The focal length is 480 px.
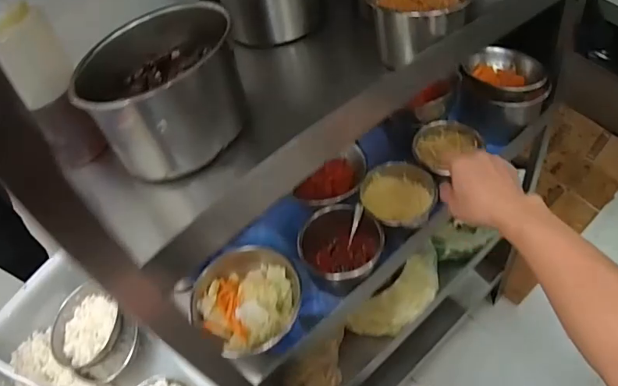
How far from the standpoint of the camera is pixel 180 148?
19.05 inches

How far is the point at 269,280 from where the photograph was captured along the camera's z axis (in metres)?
0.700

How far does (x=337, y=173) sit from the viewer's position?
75.8cm

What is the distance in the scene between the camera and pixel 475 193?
506 mm

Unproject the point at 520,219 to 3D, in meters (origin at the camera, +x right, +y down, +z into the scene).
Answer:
(0.214, 0.023, 0.453)

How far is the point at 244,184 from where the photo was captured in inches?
16.29

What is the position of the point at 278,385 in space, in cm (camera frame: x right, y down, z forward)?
(-6.7, 36.0, 86.0)

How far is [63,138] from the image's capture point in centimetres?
51.7

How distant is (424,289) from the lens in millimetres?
932

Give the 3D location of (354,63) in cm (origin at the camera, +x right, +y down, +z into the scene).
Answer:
(6.7, -20.4, 73.3)

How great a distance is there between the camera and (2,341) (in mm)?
721

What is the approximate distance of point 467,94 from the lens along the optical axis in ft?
2.676
